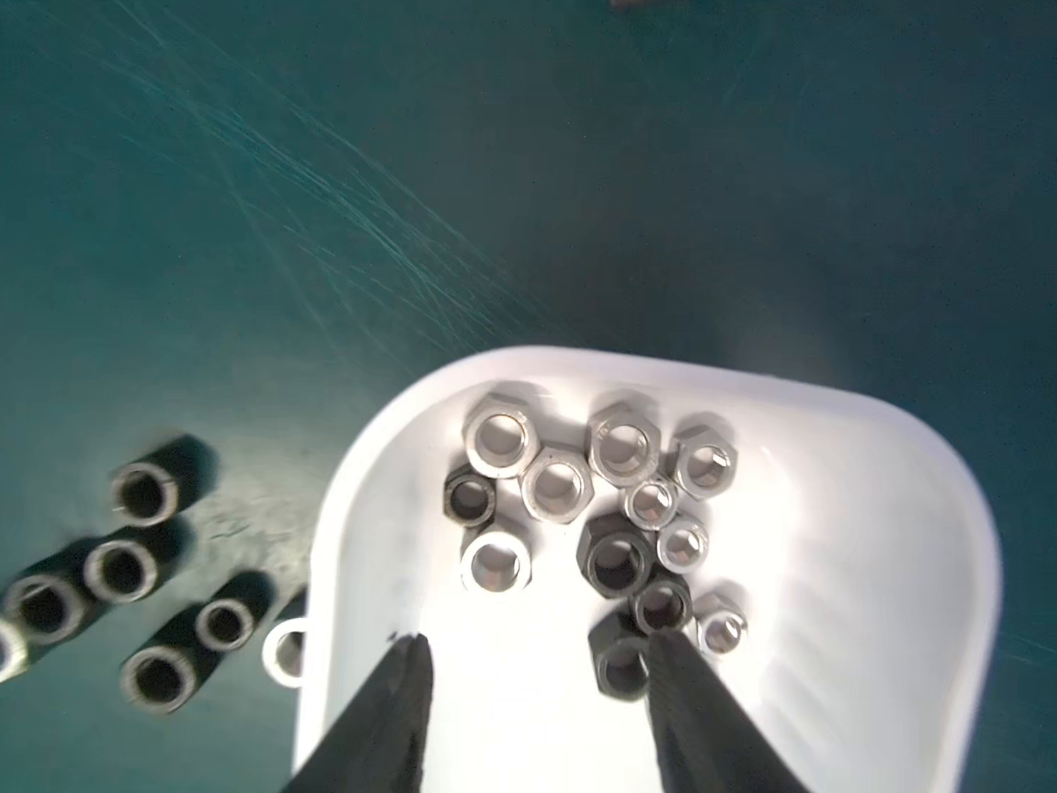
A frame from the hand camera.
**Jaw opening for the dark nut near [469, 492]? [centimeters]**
1.7 cm.

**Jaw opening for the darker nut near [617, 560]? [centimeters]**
2.8 cm.

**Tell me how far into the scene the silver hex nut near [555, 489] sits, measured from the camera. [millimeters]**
166 mm.

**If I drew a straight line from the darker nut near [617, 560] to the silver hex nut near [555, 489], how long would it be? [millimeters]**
34 mm.

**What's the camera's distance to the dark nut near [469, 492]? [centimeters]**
16.4 cm.

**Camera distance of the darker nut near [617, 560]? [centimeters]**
17.2 cm.

